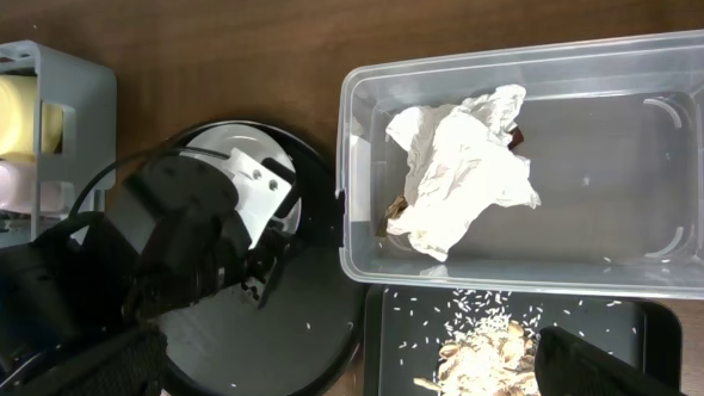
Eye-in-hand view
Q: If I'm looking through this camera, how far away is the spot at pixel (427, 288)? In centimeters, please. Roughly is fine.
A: approximately 41 centimeters
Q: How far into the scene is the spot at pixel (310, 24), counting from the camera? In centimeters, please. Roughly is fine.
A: approximately 47 centimeters
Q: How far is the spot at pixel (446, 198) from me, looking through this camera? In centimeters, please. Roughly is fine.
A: approximately 35 centimeters
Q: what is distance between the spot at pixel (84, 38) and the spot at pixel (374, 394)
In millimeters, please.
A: approximately 634 millimeters
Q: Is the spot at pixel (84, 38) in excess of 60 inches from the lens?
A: no
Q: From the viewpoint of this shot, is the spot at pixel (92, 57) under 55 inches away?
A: yes
